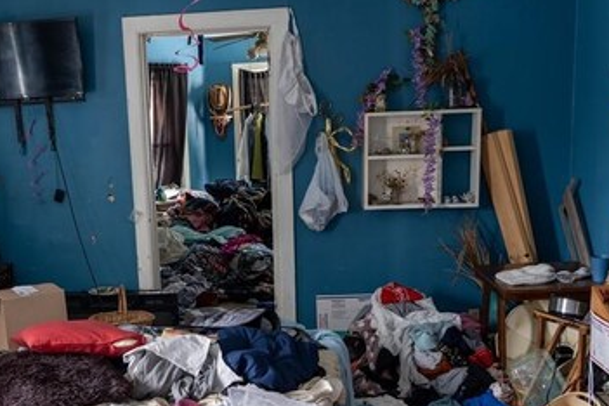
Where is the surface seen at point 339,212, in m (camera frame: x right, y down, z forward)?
(0.20, 0.06, 4.44)

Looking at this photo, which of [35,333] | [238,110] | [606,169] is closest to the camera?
[35,333]

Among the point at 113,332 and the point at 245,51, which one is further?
the point at 245,51

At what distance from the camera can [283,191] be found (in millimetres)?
4432

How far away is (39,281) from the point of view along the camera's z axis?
4.55m

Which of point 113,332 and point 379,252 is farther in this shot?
point 379,252

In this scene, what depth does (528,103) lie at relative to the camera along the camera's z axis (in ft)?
14.4

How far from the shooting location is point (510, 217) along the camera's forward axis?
4.29 meters

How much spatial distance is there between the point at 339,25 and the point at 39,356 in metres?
2.62

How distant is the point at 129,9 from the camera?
14.2 feet

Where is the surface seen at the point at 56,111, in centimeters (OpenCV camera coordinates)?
(-152, -56, 442)

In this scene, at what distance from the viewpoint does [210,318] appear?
3.71 metres

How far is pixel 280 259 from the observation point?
177 inches

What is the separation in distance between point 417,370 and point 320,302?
0.94 m

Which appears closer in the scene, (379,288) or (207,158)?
(379,288)

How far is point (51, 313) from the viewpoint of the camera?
3.31 meters

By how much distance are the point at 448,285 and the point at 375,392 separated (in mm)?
1048

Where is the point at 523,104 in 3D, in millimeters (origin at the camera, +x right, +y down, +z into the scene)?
(1221, -543, 4403)

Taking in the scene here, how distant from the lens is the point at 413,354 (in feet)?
12.4

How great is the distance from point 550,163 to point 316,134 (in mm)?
1342

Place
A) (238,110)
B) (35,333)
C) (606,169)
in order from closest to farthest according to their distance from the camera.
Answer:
(35,333) < (606,169) < (238,110)

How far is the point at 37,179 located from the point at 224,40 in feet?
12.5

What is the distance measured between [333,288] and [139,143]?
1.48 meters
